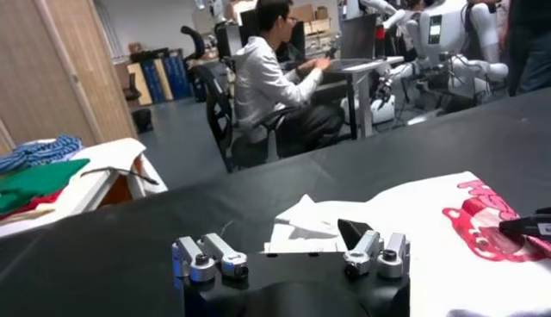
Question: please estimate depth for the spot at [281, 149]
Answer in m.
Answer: 1.681

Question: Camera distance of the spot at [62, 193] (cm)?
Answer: 65.9

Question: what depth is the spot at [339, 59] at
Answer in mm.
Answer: 1851

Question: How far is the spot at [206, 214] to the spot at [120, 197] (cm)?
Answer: 77.7

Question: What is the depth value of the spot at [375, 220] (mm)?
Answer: 337

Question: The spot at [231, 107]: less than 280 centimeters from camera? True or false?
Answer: True.

